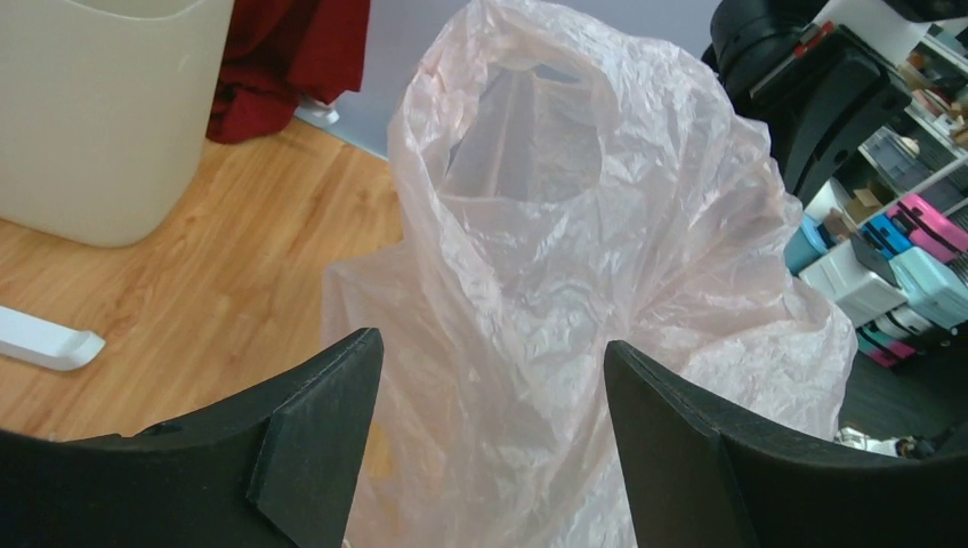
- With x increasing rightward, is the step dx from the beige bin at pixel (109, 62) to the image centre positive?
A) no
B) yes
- B
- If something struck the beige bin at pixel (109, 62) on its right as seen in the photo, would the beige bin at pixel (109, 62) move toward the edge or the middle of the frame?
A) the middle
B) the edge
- B
